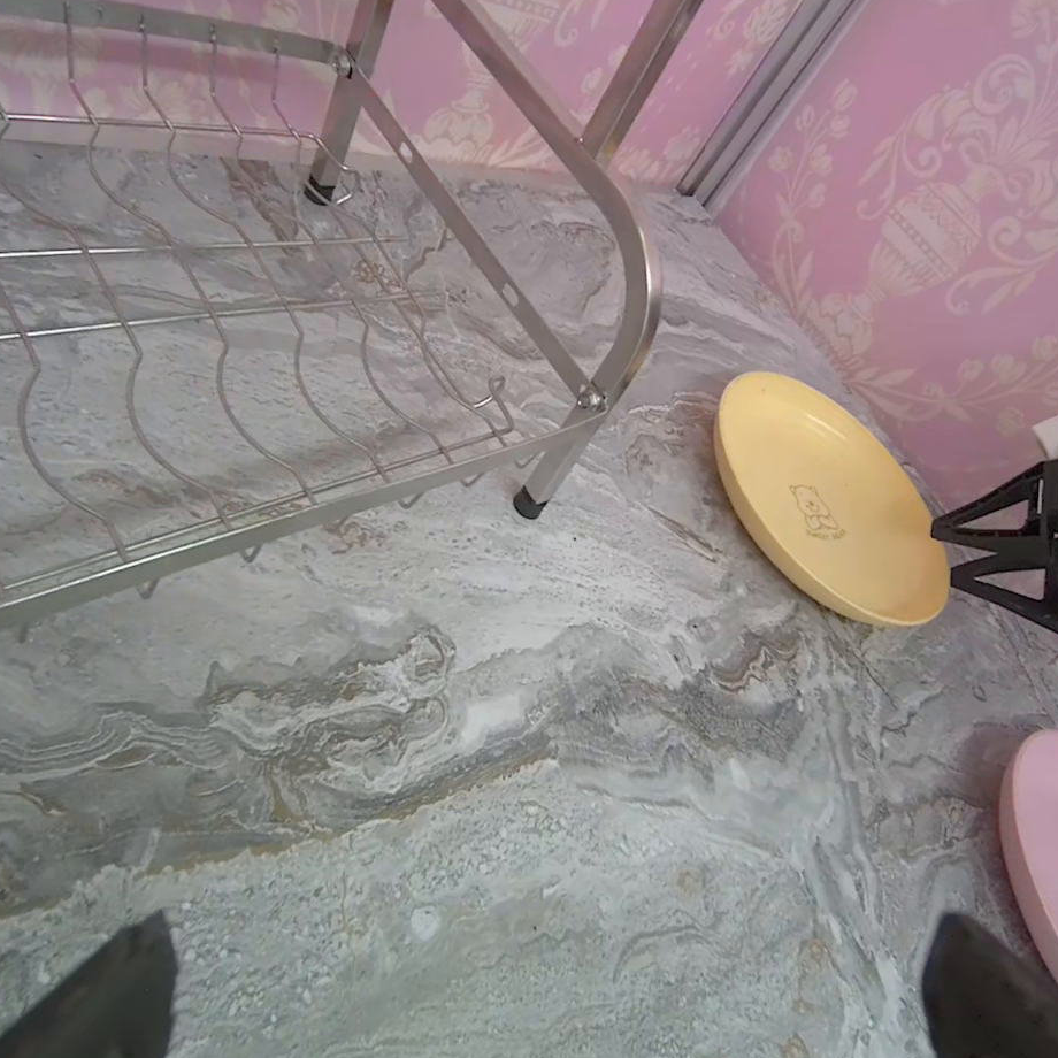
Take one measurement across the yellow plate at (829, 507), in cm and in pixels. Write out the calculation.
Real span: about 19.8 cm
Opposite edges: (724, 392), (933, 617)
Span in the image = sqrt((933 - 724)^2 + (617 - 392)^2) = 307 px
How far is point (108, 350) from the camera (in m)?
0.342
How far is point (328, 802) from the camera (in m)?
0.280
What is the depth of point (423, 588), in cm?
35.5
